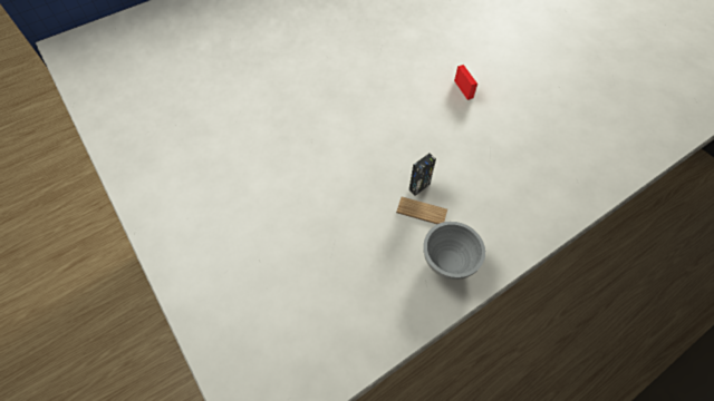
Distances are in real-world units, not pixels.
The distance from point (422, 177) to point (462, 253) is 12.5cm.
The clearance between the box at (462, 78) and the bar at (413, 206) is 23.6cm.
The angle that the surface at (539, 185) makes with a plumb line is 90°.
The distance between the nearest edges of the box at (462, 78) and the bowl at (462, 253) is 27.8cm.
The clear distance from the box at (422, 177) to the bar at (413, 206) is 0.9cm.
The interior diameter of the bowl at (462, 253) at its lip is 7.4cm.
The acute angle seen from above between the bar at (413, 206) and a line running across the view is 18°.
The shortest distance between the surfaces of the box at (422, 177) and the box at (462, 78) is 19.3cm.
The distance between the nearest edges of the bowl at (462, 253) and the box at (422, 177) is 7.7cm.
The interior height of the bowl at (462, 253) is 4.1cm.
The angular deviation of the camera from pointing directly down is 32°.
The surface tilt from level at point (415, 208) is 0°.
